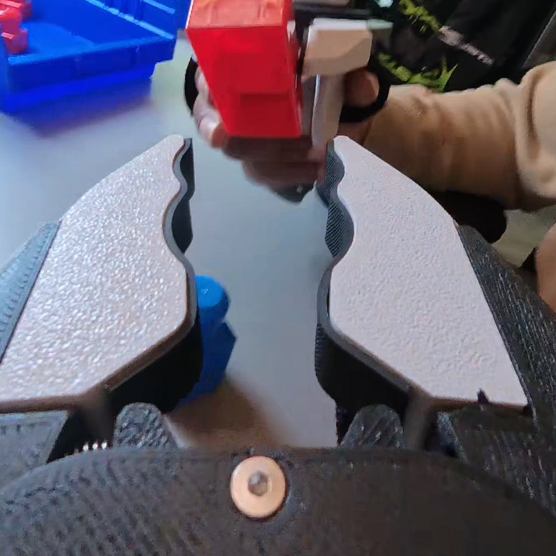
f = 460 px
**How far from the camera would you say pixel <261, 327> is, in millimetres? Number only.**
279

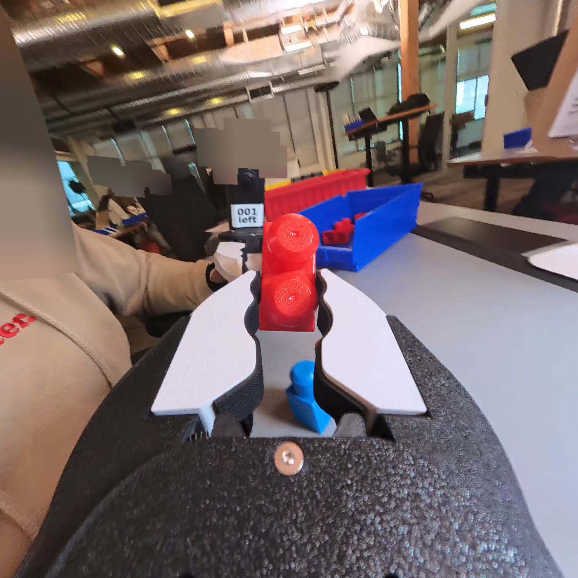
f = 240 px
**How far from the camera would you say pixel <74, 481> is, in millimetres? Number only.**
49

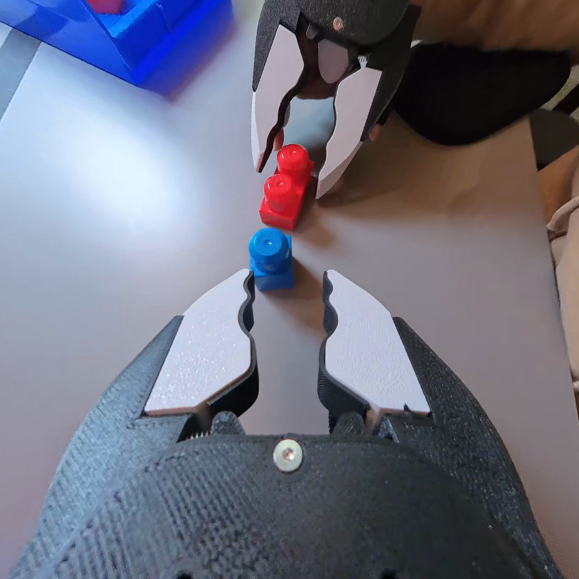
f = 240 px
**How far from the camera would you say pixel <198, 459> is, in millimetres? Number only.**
49

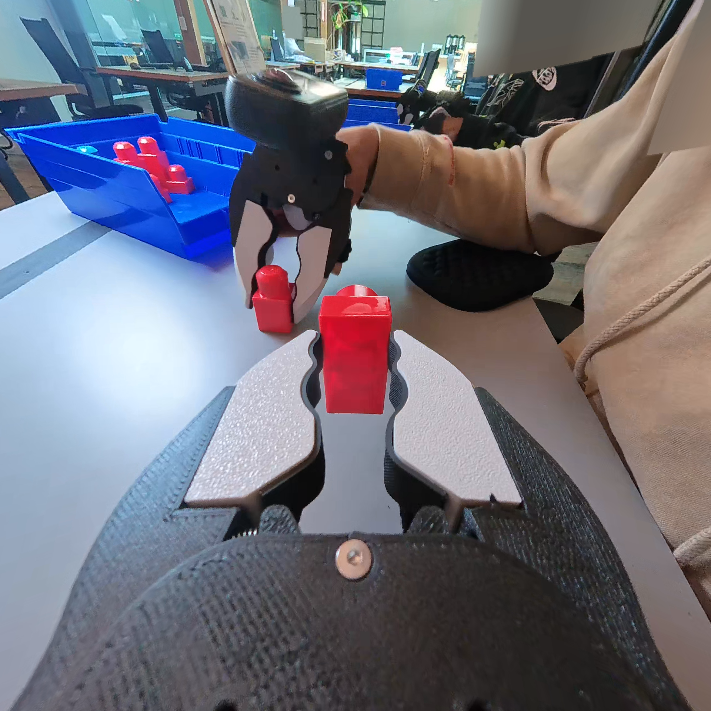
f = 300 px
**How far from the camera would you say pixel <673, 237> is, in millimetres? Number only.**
208

